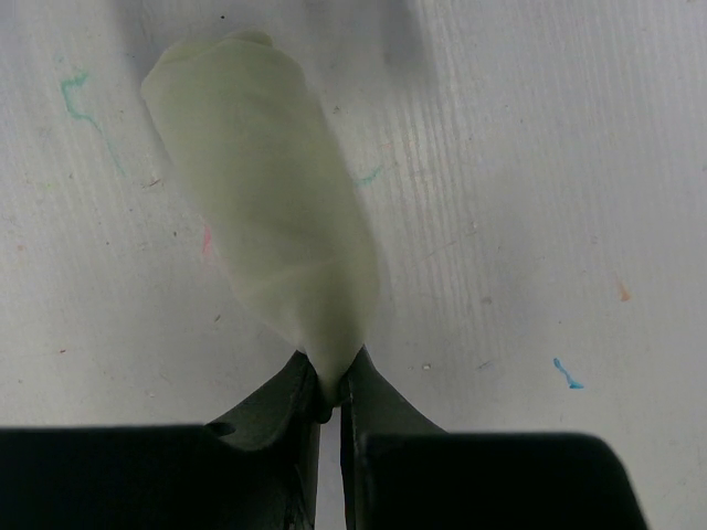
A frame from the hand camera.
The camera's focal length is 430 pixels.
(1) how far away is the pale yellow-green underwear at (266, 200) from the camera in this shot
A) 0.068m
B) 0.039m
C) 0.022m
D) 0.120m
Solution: D)
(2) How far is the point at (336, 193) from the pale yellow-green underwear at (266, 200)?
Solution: 0.022m
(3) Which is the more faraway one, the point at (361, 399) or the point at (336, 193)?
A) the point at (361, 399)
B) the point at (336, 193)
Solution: B)
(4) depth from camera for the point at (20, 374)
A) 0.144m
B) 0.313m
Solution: A)
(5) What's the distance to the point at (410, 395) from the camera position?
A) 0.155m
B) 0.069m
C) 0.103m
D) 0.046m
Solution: A)
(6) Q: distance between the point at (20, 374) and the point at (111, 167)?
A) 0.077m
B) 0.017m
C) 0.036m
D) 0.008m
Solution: A)
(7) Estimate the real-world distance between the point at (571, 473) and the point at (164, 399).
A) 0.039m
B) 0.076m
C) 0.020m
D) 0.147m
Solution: D)
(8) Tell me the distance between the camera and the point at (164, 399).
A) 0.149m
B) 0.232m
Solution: A)
